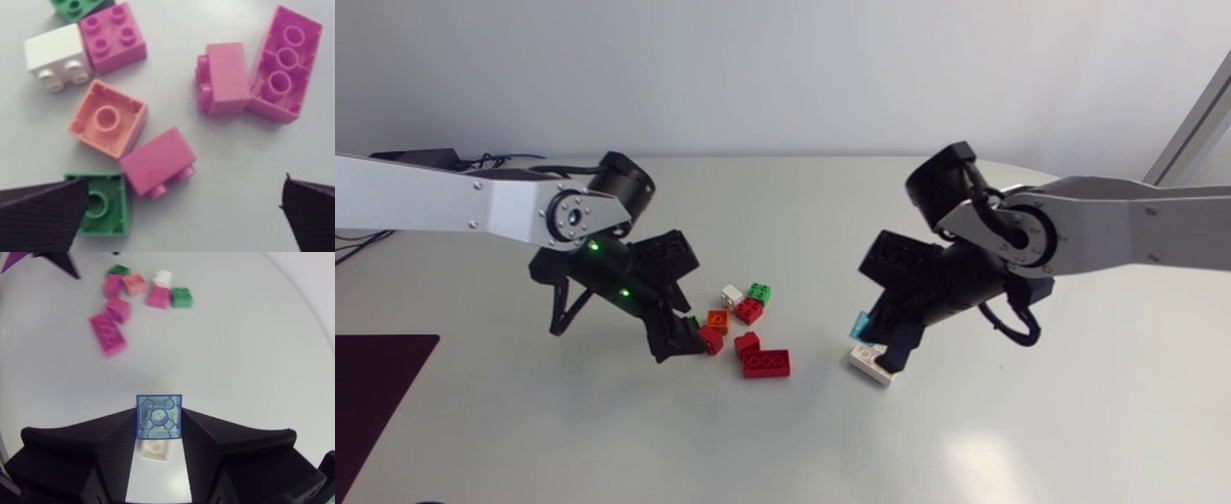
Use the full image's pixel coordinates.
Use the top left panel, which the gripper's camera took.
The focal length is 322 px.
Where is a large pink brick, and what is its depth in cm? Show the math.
Location: (283, 64)
Opposite edges: (260, 58), (310, 72)
Size in pixels = √((310 − 260)² + (72 − 58)²) = 52 px
Real size ≈ 3.0 cm
Distance = focal length × real size ÷ size in pixels = 322 × 3.0 ÷ 52 = 18.6 cm
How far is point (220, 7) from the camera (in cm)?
20.5
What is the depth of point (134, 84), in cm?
18.8
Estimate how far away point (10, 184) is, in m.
0.167
